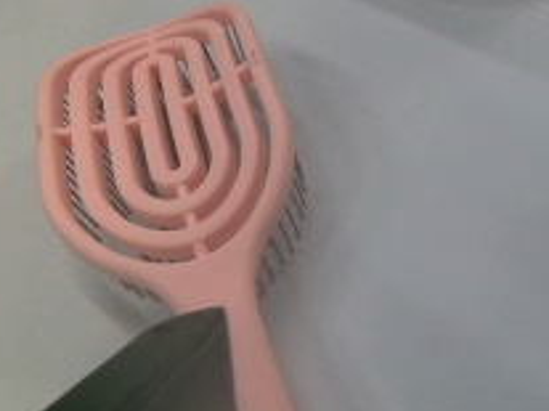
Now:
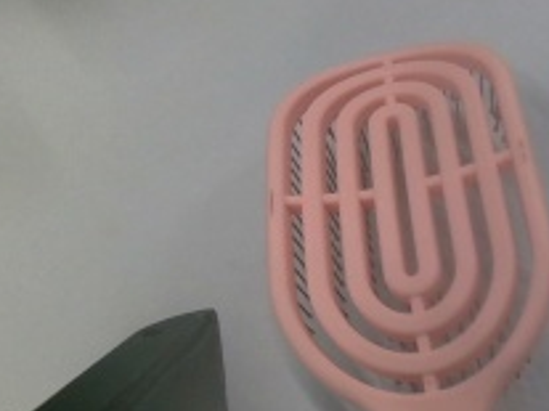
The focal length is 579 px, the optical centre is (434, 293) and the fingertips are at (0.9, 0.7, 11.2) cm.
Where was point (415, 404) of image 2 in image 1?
[188, 268]
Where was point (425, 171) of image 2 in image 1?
[181, 94]
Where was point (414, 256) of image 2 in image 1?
[176, 155]
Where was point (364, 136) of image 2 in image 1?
[129, 81]
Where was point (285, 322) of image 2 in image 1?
[66, 230]
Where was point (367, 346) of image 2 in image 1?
[142, 231]
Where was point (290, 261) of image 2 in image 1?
[64, 182]
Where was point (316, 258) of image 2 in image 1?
[87, 172]
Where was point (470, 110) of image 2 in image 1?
[217, 46]
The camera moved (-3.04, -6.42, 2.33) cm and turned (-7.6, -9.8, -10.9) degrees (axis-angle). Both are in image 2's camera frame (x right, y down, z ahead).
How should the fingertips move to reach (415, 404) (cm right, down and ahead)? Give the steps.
Same point in image 1: (188, 268)
Lens distortion: small
Corrected for the turn = (188, 268) rotated by (7.6, 9.8, 10.9) degrees = (310, 158)
Shift in y = 158 - 404 = -246 px
Pixels from centre = 158 - 293 = -135 px
Depth = (focal length × move down - pixels from centre × move ahead) / shift = (579 × (-6.42) - (-135) × 2.33) / (-246) = (-3717.18 - (-314.55)) / (-246) = -3402.63 / (-246) = 13.8 cm
Right of the camera = (x - centre x) × depth / focal length = (415 - 434) × 13.8 / 579 = -0.5 cm
Down from the camera = (y - centre y) × depth / focal length = (404 - 293) × 13.8 / 579 = 2.6 cm
Offset = (right, down, depth) - fingertips = (-0.5, 2.6, 13.8) - (0.9, 0.7, 11.2) = (-1.4, 1.9, 2.6) cm
Would the fingertips close on that exact spot? no
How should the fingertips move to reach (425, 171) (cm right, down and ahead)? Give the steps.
Same point in image 1: (181, 94)
Lens distortion: small
Corrected for the turn = (181, 94) rotated by (7.6, 9.8, 10.9) degrees = (329, -19)
Shift in y = -19 - 171 = -190 px
Pixels from centre = -19 - 293 = -312 px
Depth = (focal length × move down - pixels from centre × move ahead) / shift = (579 × (-6.42) - (-312) × 2.33) / (-190) = (-3717.18 - (-726.96)) / (-190) = -2990.22 / (-190) = 15.7 cm
Right of the camera = (x - centre x) × depth / focal length = (425 - 434) × 15.7 / 579 = -0.2 cm
Down from the camera = (y - centre y) × depth / focal length = (171 - 293) × 15.7 / 579 = -3.3 cm
Offset = (right, down, depth) - fingertips = (-0.2, -3.3, 15.7) - (0.9, 0.7, 11.2) = (-1.1, -4.0, 4.5) cm
Would the fingertips close on that exact spot? no
